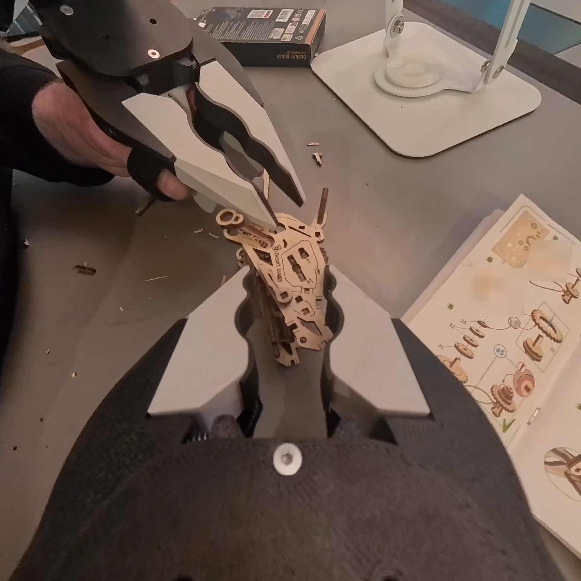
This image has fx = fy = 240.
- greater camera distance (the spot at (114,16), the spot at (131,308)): the spot at (131,308)
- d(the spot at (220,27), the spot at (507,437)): 52.7 centimetres
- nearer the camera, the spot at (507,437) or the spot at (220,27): the spot at (507,437)
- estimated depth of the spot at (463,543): 4.0 centimetres
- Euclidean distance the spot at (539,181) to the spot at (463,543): 28.7 centimetres
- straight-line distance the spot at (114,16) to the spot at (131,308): 18.4 centimetres
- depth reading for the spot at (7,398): 18.3 centimetres
